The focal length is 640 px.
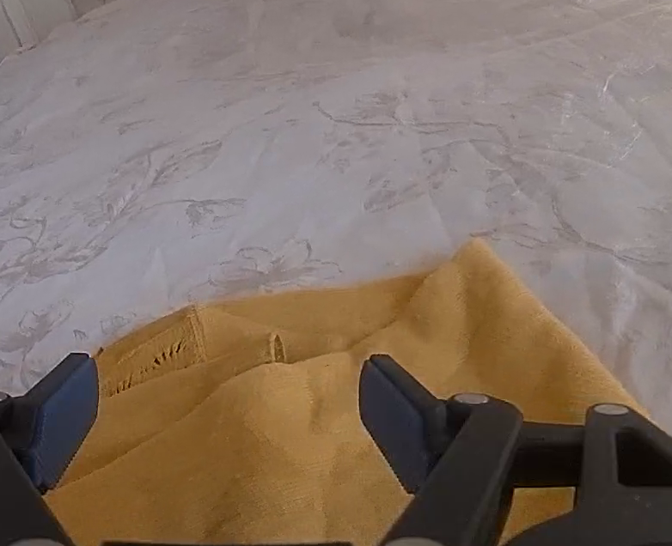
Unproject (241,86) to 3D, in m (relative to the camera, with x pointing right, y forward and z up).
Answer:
(-0.088, 0.590, 0.178)

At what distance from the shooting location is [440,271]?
0.274 meters

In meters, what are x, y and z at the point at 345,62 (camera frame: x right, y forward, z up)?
(0.011, 0.557, 0.188)

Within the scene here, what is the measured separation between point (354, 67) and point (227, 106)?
0.381 feet

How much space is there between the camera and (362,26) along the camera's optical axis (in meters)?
0.643

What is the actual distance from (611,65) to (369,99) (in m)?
0.177

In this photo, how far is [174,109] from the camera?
0.593m

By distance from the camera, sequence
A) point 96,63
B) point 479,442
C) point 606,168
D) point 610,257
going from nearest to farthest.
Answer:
point 479,442
point 610,257
point 606,168
point 96,63

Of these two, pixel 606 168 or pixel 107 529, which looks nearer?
pixel 107 529

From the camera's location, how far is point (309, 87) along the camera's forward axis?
1.708ft

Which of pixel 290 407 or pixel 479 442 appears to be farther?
pixel 290 407

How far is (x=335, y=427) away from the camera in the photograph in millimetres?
211

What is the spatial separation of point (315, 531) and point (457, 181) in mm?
212

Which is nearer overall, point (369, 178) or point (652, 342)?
point (652, 342)

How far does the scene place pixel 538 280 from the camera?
0.840 feet

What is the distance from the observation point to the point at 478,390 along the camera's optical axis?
218 mm

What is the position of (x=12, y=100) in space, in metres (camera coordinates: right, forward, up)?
(-0.469, 0.831, 0.251)

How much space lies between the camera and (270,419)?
0.723 feet

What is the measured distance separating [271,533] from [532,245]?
16.6cm

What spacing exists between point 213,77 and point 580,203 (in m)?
0.471

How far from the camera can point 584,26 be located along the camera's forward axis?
44.9 centimetres

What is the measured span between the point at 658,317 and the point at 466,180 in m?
0.146

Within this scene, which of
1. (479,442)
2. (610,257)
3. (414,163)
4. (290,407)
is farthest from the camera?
(414,163)
